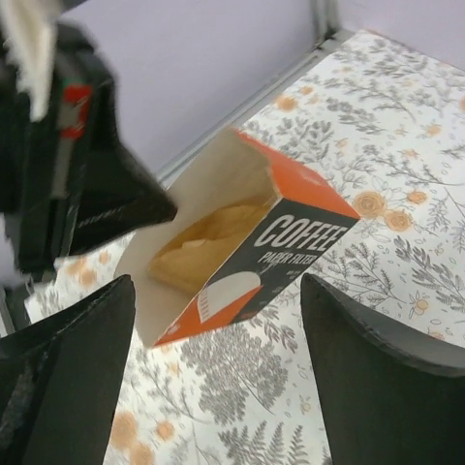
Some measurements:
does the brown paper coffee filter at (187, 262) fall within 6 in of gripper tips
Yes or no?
yes
